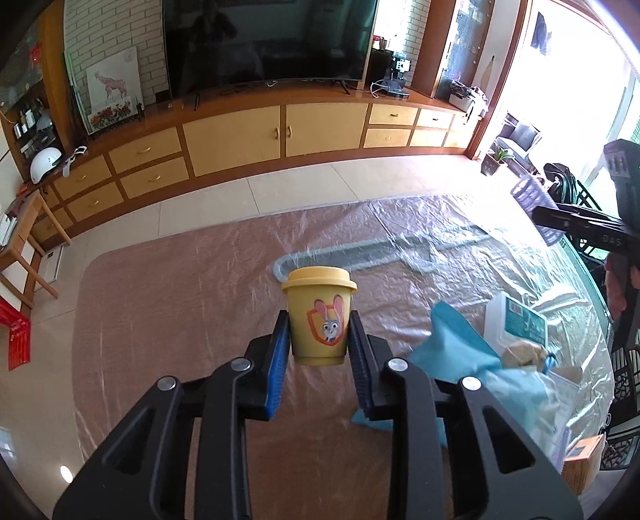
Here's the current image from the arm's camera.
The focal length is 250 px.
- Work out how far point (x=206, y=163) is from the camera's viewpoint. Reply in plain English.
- About 127 cm.
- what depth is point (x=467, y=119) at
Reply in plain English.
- It's about 170 cm away.
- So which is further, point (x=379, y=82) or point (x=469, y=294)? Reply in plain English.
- Point (x=379, y=82), I'd say.
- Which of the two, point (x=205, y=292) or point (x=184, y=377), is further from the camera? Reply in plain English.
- Probably point (x=205, y=292).
